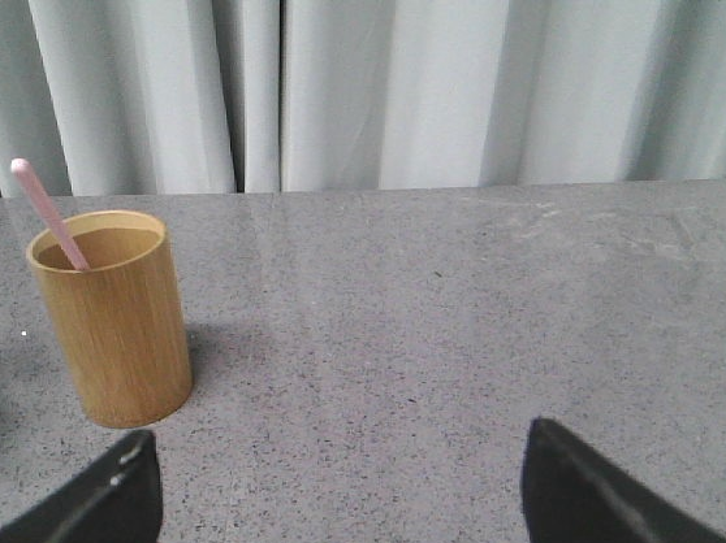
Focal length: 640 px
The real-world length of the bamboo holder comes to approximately 0.147 meters.
